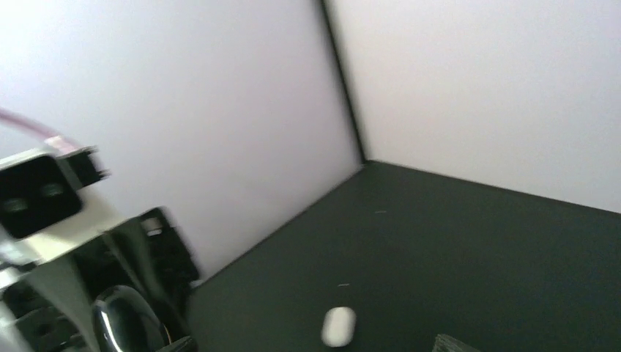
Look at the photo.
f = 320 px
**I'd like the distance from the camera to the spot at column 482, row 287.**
20.3in

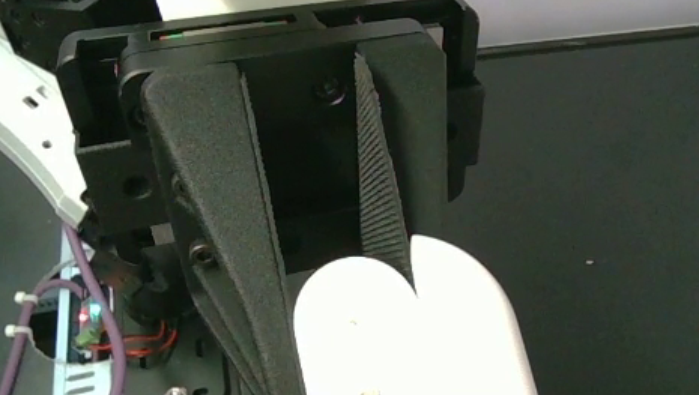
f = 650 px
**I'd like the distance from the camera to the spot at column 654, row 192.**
24.0in

